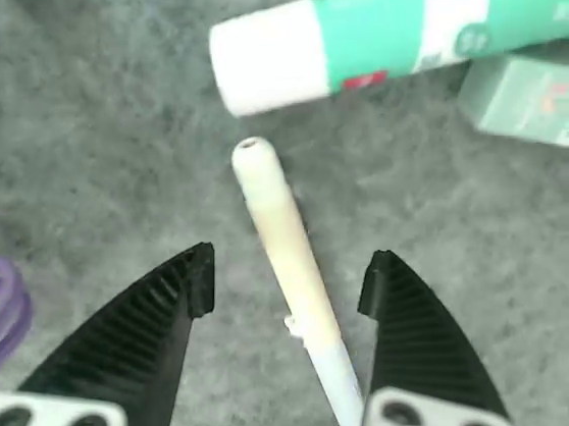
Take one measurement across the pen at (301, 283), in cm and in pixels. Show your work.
Actual span ≈ 1.2 cm
Edges: (282, 290), (321, 277)
Apparent span = sqrt((321 - 282)^2 + (290 - 277)^2) = 41 px
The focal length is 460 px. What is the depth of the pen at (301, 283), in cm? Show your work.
Depth = focal length * actual span / apparent span = 460 * 1.2 / 41 = 13.5 cm
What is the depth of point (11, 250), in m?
0.141
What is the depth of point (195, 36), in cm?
10.6
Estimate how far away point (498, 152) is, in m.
0.117
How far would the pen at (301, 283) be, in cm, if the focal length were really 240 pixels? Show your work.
Depth = focal length * actual span / apparent span = 240 * 1.2 / 41 = 7.0 cm
